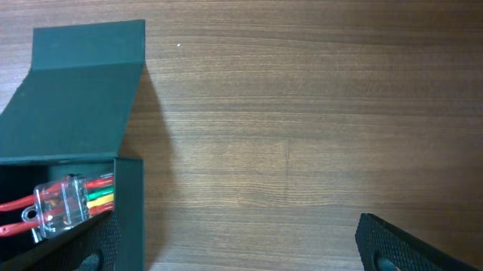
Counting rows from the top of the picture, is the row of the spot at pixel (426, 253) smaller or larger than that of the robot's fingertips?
larger
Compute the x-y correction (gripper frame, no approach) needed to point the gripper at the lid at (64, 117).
left 25.6 cm; down 5.2 cm
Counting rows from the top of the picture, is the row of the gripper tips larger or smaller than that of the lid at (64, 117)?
larger
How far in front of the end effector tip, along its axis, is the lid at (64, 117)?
approximately 25.8 cm
